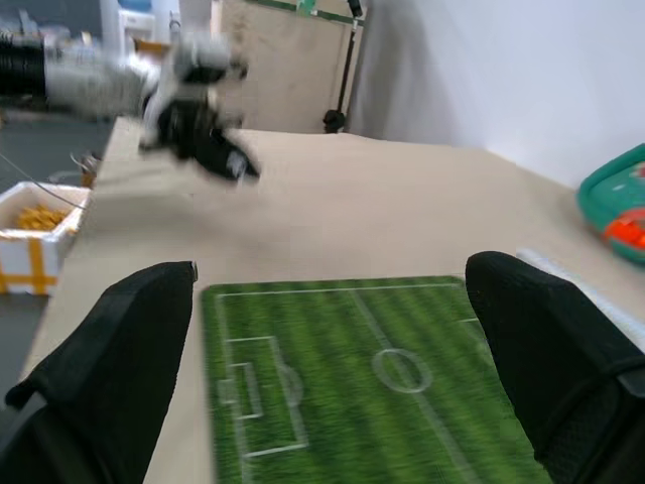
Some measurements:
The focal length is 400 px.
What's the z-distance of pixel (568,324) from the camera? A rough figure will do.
about 65 millimeters
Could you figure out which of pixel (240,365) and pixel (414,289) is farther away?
pixel (414,289)
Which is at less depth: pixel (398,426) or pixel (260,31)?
pixel (398,426)
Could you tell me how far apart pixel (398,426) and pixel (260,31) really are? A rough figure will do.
about 1144 millimeters
